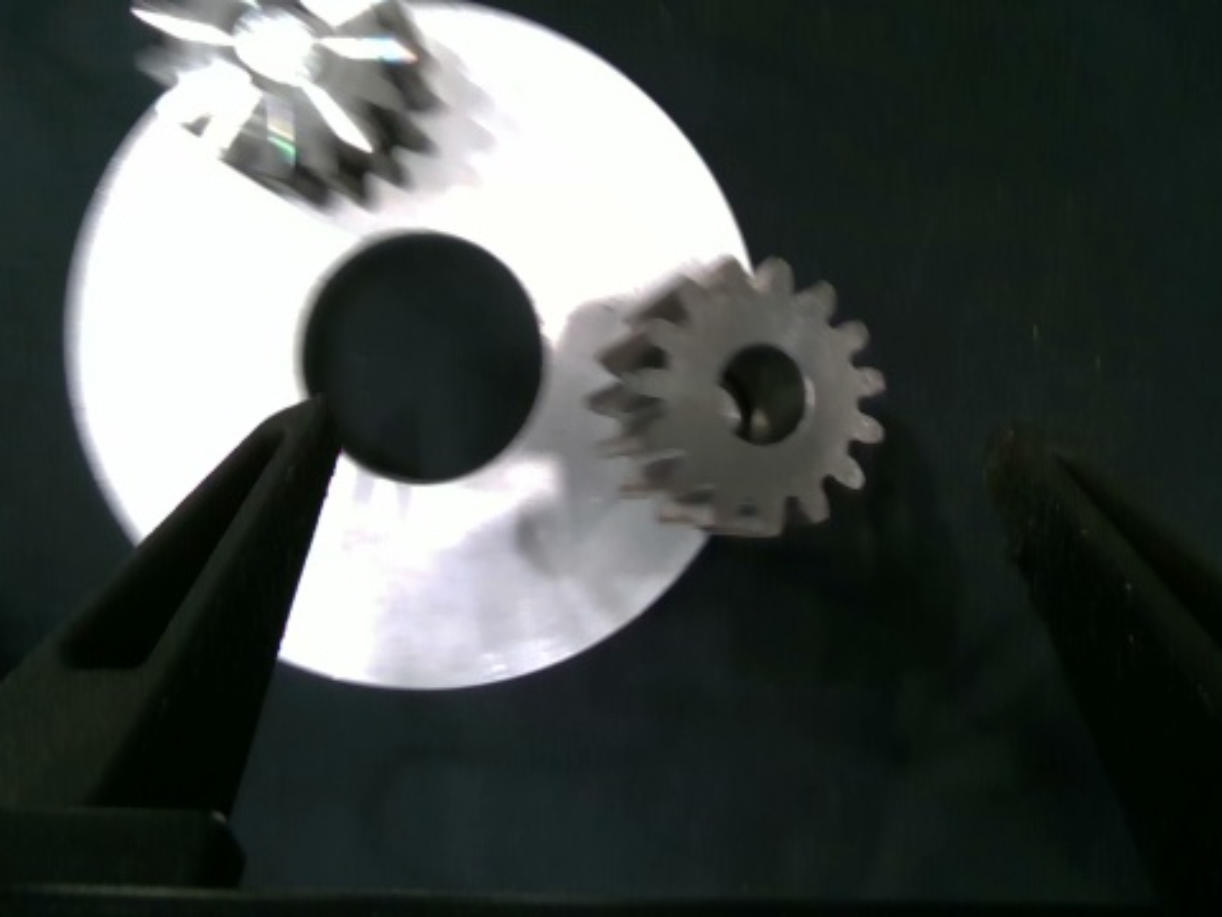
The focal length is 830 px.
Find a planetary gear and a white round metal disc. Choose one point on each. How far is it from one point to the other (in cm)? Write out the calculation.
Planetary gear: pixel (737, 393), depth ≈ 14.5 cm
White round metal disc: pixel (482, 571), depth ≈ 16.9 cm
Gap in the image plane ≈ 5.9 cm
Depth gap = 16.9 - 14.5 = 2.4 cm
Total distance = √(gap in the image plane² + depth gap²) = √(5.9² + 2.4²) = 6.4 cm
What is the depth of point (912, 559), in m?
0.181
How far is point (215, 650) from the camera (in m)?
0.083
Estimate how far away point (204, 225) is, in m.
0.160
